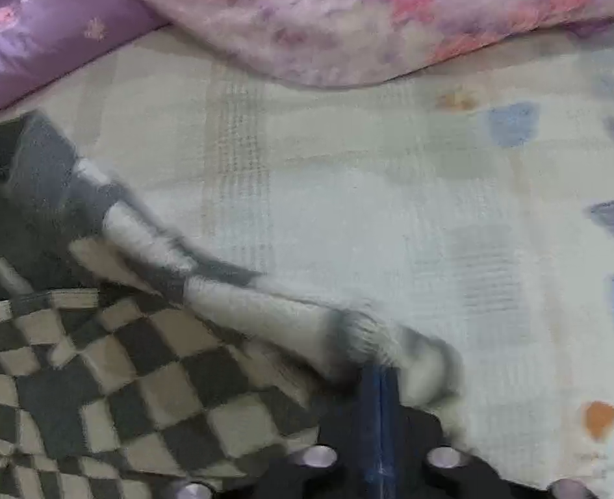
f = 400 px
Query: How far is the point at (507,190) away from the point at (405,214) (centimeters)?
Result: 10.7 centimeters
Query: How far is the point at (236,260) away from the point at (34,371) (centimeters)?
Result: 25.6 centimeters
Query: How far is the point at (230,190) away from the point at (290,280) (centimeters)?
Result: 11.2 centimeters
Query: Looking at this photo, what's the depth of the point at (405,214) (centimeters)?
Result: 35.5 centimeters
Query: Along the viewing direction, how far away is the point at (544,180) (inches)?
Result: 13.6 inches
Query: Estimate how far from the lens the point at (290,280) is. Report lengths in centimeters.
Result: 35.0 centimeters
